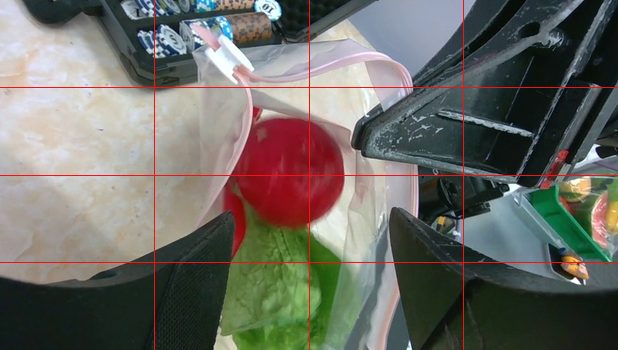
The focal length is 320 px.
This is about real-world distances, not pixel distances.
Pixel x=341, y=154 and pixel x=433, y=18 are 60.7 cm apart.
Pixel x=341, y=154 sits 16.4 cm from the camera.
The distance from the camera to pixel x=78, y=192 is 31.1 cm.
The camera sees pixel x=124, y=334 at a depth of 6.2 cm.
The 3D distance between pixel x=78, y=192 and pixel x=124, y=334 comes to 31.8 cm.
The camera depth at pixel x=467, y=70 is 12.5 cm.
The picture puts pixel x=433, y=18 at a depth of 63.5 cm.
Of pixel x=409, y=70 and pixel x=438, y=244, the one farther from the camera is pixel x=409, y=70.
